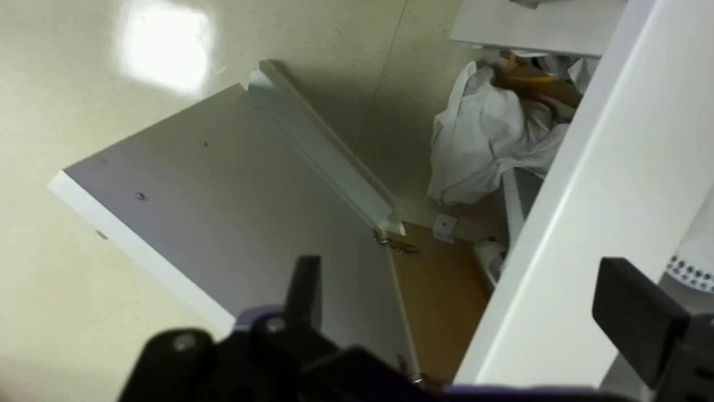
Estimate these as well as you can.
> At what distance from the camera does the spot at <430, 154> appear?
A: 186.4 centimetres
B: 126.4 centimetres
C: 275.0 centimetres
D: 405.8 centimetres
B
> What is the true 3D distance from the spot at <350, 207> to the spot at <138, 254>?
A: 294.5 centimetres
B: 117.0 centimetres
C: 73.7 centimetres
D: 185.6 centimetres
C
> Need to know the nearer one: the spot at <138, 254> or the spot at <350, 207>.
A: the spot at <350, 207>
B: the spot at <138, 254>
B
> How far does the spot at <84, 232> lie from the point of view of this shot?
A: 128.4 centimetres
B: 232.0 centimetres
A
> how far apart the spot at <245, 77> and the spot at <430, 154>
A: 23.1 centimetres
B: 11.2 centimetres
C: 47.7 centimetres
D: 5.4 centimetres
C
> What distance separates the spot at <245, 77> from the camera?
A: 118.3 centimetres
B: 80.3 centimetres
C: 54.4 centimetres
A
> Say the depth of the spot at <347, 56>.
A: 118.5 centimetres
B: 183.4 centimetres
A
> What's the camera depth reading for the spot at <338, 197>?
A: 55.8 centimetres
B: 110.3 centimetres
B
